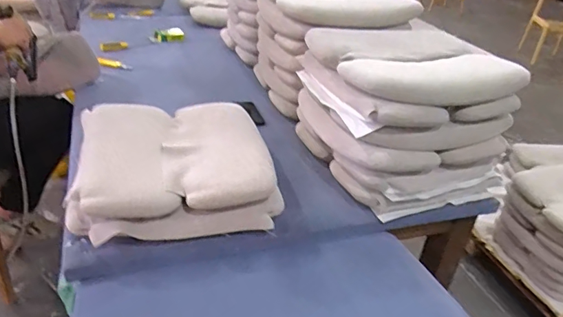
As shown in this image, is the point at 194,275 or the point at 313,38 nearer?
the point at 194,275

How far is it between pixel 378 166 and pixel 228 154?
345mm

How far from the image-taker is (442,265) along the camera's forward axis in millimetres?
1375

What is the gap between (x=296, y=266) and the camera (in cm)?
96.3

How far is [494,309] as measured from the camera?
6.206 ft

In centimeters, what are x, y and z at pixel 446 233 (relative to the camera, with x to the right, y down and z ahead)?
(47.6, 21.6, 132.5)

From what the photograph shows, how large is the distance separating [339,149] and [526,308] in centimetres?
145.6

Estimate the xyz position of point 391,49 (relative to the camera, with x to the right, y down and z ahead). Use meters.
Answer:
(0.314, -0.312, 1.311)

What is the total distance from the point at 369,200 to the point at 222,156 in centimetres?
36.7

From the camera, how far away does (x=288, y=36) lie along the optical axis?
141.2 centimetres

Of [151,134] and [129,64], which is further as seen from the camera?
[129,64]

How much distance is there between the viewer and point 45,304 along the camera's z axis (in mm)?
1826

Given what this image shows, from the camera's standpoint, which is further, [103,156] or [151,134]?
[151,134]

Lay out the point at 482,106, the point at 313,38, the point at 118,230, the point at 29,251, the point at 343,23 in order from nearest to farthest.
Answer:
the point at 118,230
the point at 482,106
the point at 313,38
the point at 343,23
the point at 29,251

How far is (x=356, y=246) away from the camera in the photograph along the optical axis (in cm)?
103.3

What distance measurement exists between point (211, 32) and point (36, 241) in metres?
1.21

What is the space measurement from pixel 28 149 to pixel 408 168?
145.8cm

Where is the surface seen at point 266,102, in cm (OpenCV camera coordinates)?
(-5.1, -19.2, 157.2)

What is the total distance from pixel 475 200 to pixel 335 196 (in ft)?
1.25

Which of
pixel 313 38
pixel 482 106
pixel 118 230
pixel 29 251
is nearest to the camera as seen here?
pixel 118 230

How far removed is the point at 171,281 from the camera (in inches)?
36.98

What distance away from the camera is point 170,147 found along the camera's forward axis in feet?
3.59

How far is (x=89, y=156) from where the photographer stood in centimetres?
101.2
